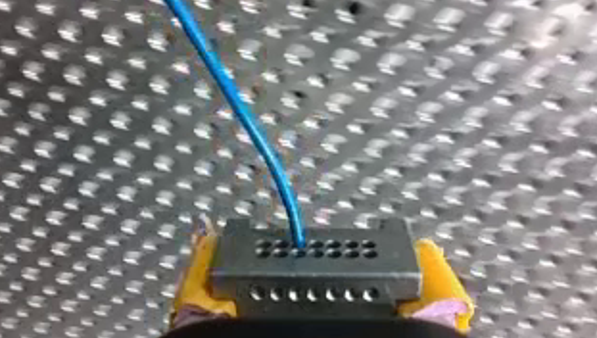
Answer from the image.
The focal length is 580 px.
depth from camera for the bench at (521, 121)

24.8 cm

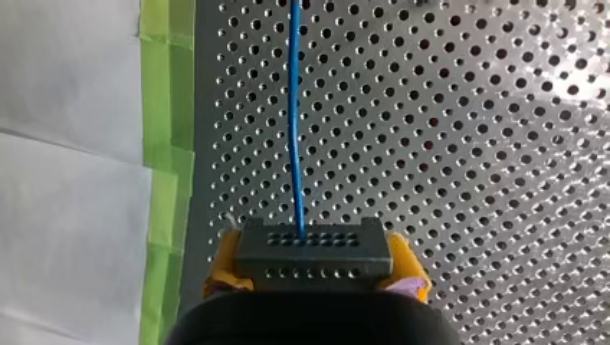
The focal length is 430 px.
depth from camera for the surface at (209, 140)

40.7 cm

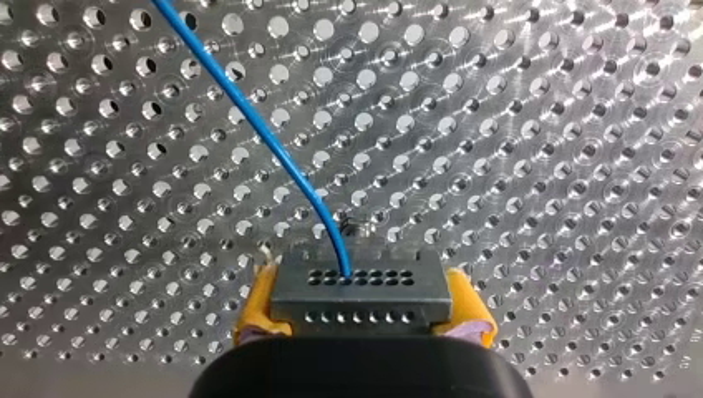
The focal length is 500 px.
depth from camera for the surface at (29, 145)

24.5 cm

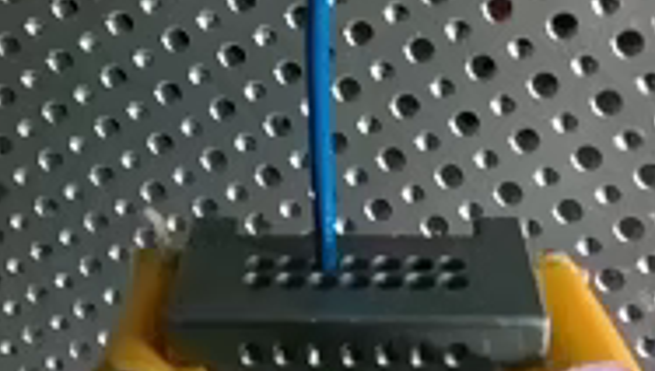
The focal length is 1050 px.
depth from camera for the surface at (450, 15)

32.4 cm

